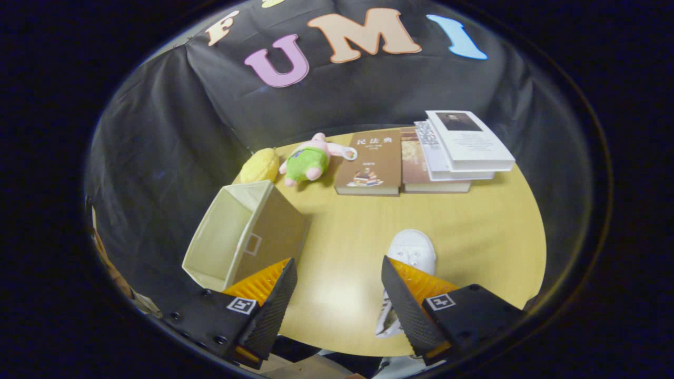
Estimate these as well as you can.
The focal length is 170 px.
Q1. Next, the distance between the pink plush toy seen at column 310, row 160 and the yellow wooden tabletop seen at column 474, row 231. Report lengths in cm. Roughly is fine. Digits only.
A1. 45

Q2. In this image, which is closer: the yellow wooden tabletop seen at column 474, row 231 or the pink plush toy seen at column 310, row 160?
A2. yellow wooden tabletop

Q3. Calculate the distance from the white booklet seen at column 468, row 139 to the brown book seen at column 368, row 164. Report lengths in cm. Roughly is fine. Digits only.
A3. 28

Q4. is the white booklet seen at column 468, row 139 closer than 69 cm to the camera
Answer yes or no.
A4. yes

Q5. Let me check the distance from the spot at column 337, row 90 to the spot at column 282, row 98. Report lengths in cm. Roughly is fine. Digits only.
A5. 28

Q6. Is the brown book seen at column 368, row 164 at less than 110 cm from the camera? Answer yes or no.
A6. yes

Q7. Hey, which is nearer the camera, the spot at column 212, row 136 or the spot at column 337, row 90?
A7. spot at column 337, row 90

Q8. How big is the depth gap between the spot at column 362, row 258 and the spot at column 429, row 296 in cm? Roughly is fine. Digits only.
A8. 26

